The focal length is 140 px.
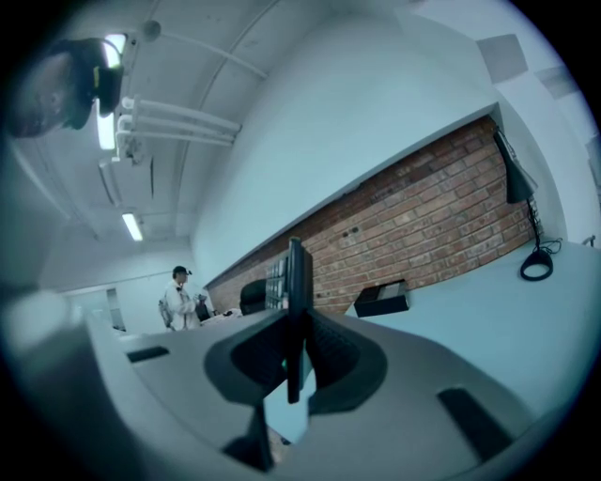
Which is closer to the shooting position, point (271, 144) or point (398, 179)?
point (398, 179)

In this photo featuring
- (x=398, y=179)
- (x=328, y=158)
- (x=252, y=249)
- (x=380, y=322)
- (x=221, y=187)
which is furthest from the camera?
(x=221, y=187)

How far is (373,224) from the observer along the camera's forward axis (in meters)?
0.74

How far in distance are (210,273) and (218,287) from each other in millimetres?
390

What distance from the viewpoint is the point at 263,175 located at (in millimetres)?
1085

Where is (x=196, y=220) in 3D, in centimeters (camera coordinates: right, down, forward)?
(-232.8, -41.8, 269.2)

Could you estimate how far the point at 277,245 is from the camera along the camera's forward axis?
126.3 centimetres

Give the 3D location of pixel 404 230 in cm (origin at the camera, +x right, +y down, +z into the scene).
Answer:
(54.2, -4.4, 63.6)

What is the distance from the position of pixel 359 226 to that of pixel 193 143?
2.29 meters

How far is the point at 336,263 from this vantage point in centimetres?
91.0

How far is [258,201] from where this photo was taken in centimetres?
115.2

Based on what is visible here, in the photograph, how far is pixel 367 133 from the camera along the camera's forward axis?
568 millimetres

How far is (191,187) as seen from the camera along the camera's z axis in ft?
6.85

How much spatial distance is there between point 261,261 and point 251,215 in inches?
20.01

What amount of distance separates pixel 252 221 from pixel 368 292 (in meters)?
1.09

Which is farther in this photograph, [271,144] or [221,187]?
[221,187]

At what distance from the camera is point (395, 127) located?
479 mm
